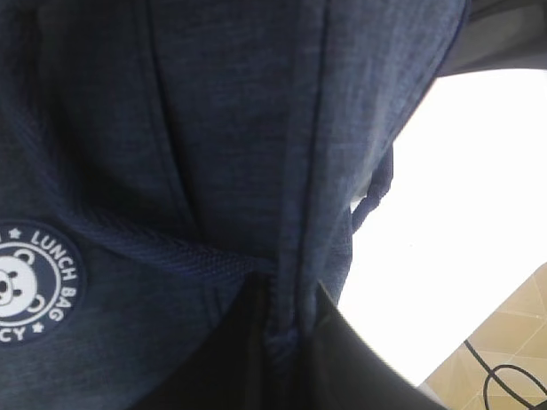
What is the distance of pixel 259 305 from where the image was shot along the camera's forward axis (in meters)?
0.10

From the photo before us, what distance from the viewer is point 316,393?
2.71 inches

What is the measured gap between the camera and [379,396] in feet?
0.22

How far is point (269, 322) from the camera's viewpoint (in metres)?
0.09

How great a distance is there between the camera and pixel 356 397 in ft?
0.22

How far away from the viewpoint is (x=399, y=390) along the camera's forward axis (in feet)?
0.23

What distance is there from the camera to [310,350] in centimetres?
8.2

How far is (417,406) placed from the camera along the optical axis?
0.07 meters

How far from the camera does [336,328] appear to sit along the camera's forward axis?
8.7cm

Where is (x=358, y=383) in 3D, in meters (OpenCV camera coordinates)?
(0.013, 0.028, 0.070)
